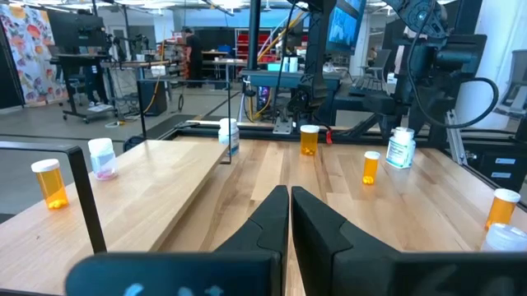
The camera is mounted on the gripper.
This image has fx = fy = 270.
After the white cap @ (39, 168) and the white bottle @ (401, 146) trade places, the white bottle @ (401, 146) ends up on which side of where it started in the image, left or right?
left

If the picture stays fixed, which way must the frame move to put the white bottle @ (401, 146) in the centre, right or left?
right

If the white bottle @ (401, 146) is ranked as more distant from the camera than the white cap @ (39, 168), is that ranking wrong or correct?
correct

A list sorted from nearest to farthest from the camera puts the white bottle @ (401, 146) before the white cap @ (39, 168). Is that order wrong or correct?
wrong

